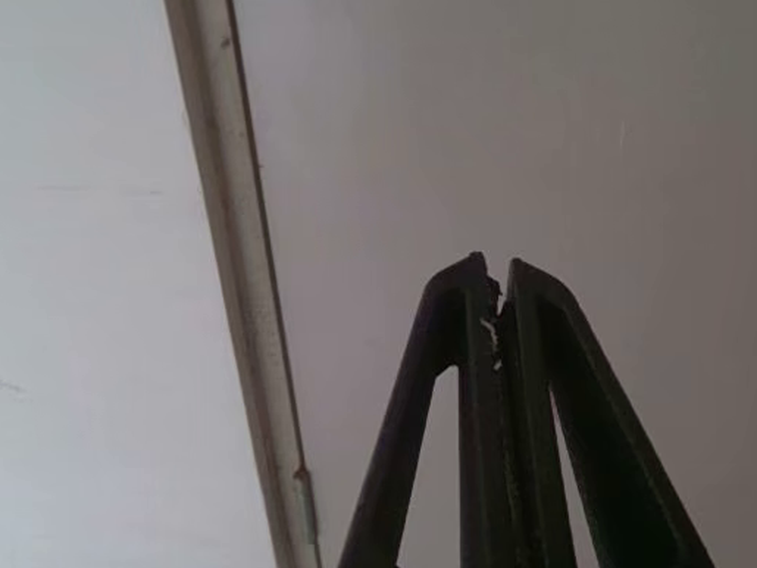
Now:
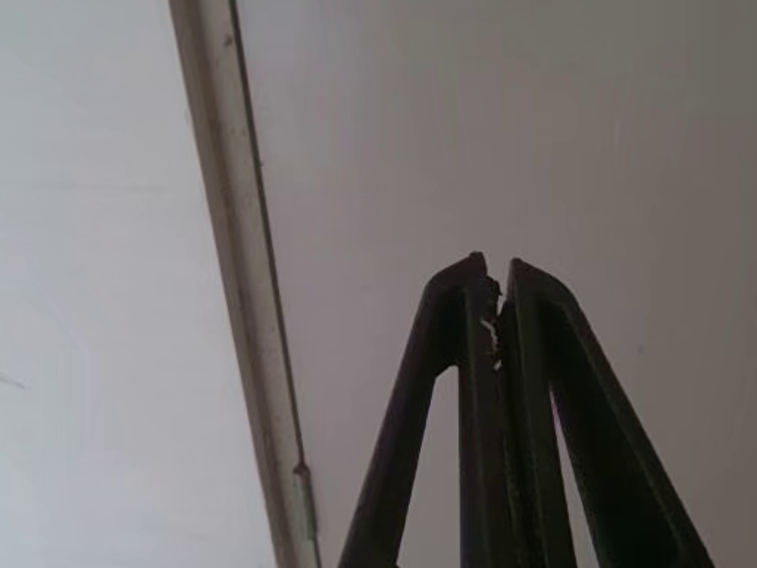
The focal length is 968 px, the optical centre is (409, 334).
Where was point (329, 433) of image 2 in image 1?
[329, 437]
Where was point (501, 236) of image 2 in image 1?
[501, 236]
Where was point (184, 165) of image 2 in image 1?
[181, 167]
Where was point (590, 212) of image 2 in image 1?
[594, 215]
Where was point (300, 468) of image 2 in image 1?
[300, 473]
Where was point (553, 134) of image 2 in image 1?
[556, 136]
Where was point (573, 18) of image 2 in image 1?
[578, 18]
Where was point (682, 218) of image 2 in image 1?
[688, 221]
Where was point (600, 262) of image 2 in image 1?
[604, 265]
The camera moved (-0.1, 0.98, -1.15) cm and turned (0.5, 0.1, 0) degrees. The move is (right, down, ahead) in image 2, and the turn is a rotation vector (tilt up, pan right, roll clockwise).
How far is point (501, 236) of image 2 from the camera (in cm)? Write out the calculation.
In image 1: (501, 236)
Lens distortion: small
With the camera's turn undone = (501, 236) rotated by (-0.5, -0.1, 0) degrees = (499, 245)
Shift in y = 245 - 236 = 9 px, too small to triangulate
Estimated depth ≈ 73.8 cm
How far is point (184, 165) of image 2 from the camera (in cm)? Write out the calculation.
In image 1: (181, 167)
Lens distortion: small
With the camera's turn undone = (181, 167) rotated by (-0.5, -0.1, 0) degrees = (180, 176)
Shift in y = 176 - 165 = 11 px
Pixels from centre = 176 - 334 = -158 px
Depth = (focal length * move down - pixels from centre * move ahead) / shift = (968 * 0.98 - (-158) * (-1.15)) / 11 = (948.64 - 181.7) / 11 = 766.94 / 11 = 69.7 cm
